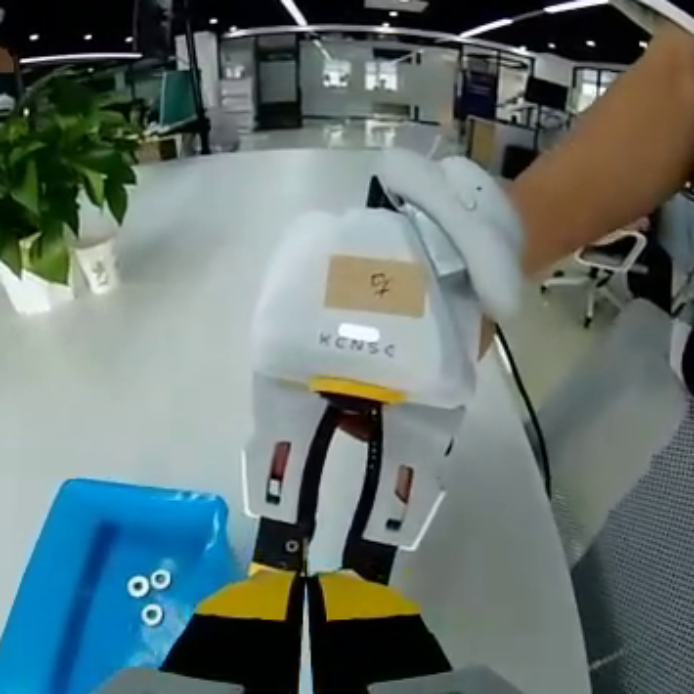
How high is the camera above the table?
Roughly 26.2 cm.

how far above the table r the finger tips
Roughly 14.0 cm.

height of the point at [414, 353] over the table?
Roughly 20.0 cm.

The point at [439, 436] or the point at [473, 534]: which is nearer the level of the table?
The point at [473, 534].

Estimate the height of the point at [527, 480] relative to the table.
Roughly 0.0 cm.

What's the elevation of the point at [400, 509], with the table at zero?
Roughly 11.7 cm.

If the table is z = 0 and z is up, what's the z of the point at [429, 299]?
Roughly 21.0 cm.

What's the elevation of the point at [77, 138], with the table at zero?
Roughly 24.0 cm.

